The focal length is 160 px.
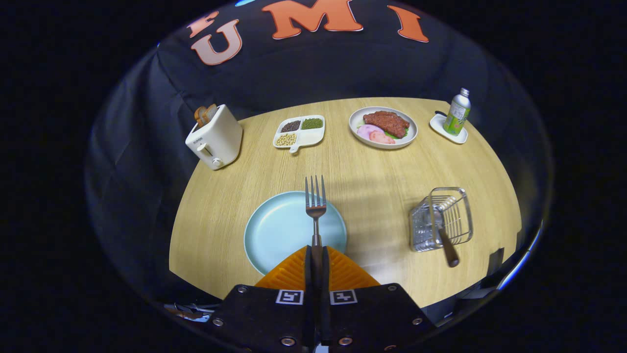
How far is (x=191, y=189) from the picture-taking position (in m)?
0.440

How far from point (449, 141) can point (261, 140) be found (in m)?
0.624

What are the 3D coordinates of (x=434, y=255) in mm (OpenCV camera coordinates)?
(224, 158, 212)

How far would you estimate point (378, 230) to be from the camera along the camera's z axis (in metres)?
0.273

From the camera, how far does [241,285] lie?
64 mm

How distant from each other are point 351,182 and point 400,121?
0.888 ft

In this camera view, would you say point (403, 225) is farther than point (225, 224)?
No

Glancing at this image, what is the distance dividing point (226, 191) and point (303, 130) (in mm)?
308

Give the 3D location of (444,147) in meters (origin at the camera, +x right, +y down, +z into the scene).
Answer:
(0.369, -0.118, 0.347)

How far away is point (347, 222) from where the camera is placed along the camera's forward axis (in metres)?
0.295

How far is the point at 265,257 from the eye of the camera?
26.8 centimetres

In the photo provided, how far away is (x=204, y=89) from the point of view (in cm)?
53.5

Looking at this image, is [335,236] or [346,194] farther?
[346,194]

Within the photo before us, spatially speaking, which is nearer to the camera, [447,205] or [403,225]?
[447,205]

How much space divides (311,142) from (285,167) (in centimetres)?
10.7

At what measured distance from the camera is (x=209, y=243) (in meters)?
0.309

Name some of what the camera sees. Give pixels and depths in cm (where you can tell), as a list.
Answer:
- white divided dish (299, 132): 46.6 cm
- green-labelled bottle (457, 113)
- light blue plate (282, 230): 30.1 cm
- wooden table (372, 171): 35.5 cm

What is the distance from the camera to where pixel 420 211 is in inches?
8.92
